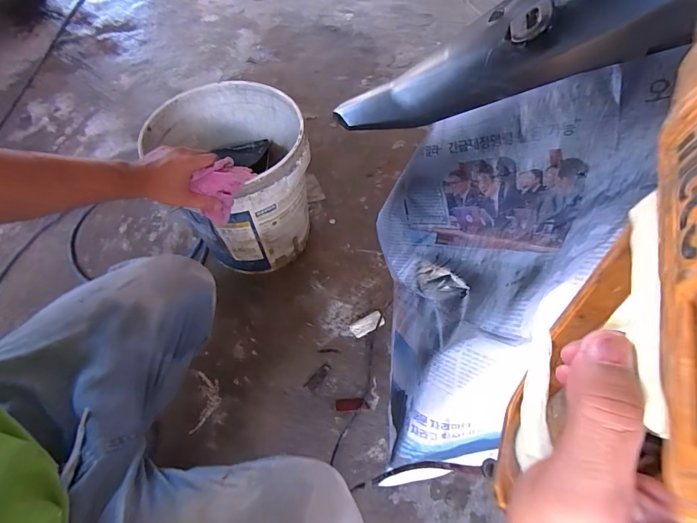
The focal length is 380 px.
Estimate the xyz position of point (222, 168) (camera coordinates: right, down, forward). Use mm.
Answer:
(-207, -151, 615)

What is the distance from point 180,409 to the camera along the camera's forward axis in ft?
2.51

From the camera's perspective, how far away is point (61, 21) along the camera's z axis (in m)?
1.70

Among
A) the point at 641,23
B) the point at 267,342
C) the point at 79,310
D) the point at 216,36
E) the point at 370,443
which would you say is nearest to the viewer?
the point at 641,23

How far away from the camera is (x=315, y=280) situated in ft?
3.03

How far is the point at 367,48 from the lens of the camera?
4.932ft

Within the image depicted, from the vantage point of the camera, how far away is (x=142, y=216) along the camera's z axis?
105.1 centimetres

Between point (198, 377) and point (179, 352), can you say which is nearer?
point (179, 352)

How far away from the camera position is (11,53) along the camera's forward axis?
155.9 cm

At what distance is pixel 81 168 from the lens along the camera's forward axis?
19.49 inches

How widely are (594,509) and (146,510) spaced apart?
16.06 inches

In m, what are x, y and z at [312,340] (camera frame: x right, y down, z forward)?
(-0.081, 0.177, 0.842)

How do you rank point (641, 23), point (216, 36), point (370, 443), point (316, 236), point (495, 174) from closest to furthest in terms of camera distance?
1. point (641, 23)
2. point (495, 174)
3. point (370, 443)
4. point (316, 236)
5. point (216, 36)

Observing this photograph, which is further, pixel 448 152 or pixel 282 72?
pixel 282 72

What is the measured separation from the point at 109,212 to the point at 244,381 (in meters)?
0.64

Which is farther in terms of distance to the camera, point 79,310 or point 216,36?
point 216,36

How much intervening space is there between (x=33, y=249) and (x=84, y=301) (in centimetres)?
68.6

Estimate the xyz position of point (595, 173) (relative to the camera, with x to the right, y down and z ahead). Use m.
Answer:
(0.239, -0.085, 0.364)

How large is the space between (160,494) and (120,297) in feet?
0.87

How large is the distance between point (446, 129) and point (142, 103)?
134.5 centimetres

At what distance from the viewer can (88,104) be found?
1.36 m

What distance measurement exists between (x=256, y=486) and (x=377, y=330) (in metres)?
0.52

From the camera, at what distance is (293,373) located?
2.635ft
